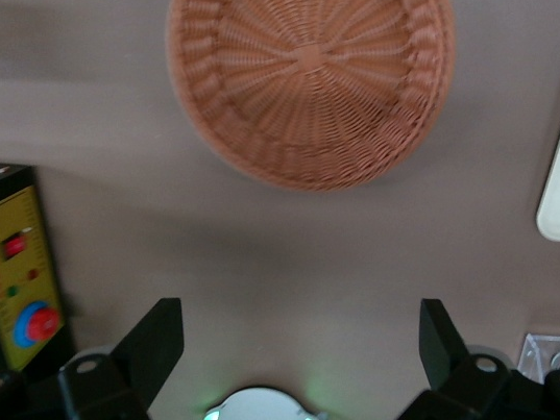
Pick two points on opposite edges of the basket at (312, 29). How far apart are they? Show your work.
Actual size ≈ 28.9 cm
Opposite edges: (169, 55), (453, 55)
Apparent size = 453 - 169 = 284 px
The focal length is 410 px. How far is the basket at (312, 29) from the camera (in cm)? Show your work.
Depth = focal length × actual size / apparent size = 410 × 28.9 / 284 = 41.7 cm
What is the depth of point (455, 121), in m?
0.49
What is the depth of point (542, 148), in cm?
49.4
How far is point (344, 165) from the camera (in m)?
0.47
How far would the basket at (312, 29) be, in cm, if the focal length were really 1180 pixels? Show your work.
Depth = focal length × actual size / apparent size = 1180 × 28.9 / 284 = 120.1 cm
